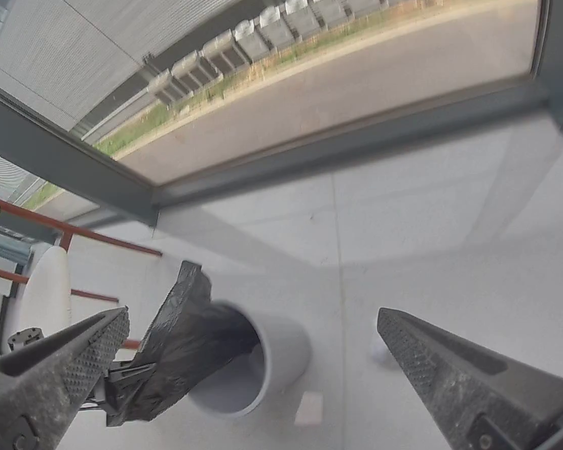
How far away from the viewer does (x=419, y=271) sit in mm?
573

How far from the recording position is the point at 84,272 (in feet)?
4.253

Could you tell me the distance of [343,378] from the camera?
0.575 meters

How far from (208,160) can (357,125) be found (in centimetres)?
51.6

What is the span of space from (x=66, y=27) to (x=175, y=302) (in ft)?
2.129

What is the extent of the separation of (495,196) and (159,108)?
90.1cm

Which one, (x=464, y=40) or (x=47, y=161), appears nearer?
(x=464, y=40)

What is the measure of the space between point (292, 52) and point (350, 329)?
2.102 ft

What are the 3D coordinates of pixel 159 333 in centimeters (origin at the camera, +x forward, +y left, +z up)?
(36.5, 17.9, -17.0)

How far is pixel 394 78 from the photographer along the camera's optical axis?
1.817ft

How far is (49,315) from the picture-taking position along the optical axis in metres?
0.462

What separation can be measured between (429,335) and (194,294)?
1.273ft

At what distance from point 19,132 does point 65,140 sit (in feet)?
0.549

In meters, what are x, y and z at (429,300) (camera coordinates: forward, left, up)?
(0.545, -0.326, -0.173)

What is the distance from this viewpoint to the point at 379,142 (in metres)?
0.671

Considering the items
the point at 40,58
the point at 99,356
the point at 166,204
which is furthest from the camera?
the point at 166,204

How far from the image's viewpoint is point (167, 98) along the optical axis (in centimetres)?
61.7

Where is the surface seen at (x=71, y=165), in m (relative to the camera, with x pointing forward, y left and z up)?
(0.741, 0.740, 0.188)

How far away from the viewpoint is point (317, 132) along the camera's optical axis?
2.464 feet

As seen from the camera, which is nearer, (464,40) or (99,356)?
(99,356)

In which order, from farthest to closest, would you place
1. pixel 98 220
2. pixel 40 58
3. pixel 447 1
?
pixel 98 220, pixel 40 58, pixel 447 1

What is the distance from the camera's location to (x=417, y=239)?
596mm
